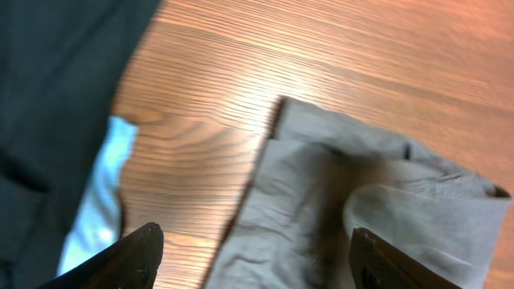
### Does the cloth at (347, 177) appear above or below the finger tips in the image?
above

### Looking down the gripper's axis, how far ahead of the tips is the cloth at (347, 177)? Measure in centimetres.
18.5 cm

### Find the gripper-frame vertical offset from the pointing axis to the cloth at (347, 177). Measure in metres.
0.094 m down

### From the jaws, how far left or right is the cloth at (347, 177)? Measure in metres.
0.104 m right

